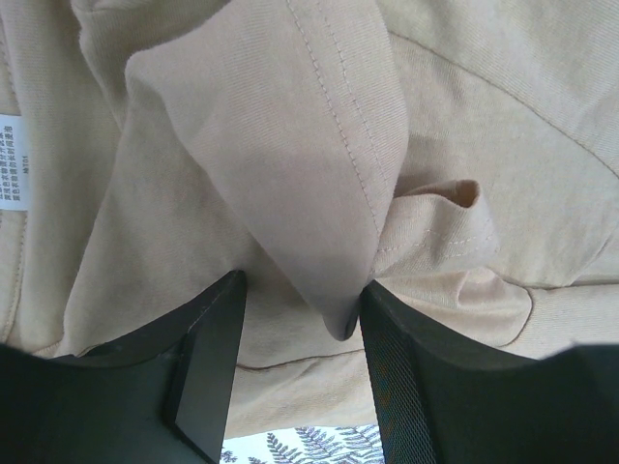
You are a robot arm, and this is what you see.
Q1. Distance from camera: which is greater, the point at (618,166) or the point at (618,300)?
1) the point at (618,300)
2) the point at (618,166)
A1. 1

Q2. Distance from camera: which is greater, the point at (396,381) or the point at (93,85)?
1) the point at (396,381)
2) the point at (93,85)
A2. 2

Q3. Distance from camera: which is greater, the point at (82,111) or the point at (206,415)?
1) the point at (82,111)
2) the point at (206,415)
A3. 1

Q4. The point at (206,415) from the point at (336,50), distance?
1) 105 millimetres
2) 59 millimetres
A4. 1

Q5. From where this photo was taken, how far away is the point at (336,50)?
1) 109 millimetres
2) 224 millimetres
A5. 1

